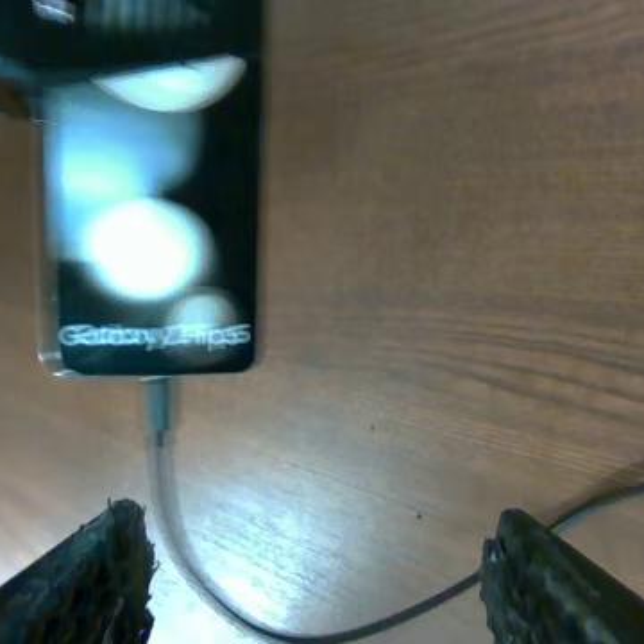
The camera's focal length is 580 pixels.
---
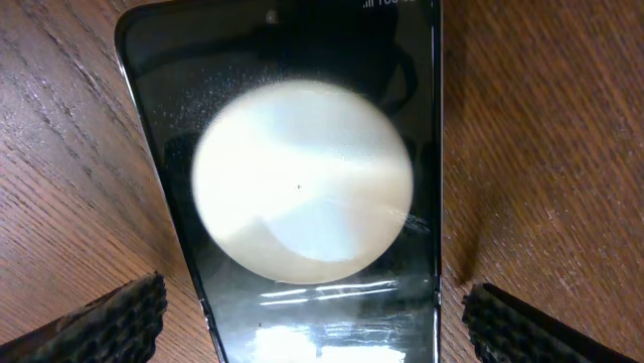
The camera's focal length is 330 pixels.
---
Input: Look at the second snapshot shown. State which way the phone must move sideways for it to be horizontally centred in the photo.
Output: right
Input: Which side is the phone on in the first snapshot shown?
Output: left
